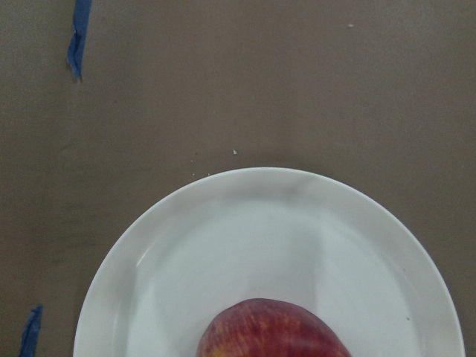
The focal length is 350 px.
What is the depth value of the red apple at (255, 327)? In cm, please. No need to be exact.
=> 13
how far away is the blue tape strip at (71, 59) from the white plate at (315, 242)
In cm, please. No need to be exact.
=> 17
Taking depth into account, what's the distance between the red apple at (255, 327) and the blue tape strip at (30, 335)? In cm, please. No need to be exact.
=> 13
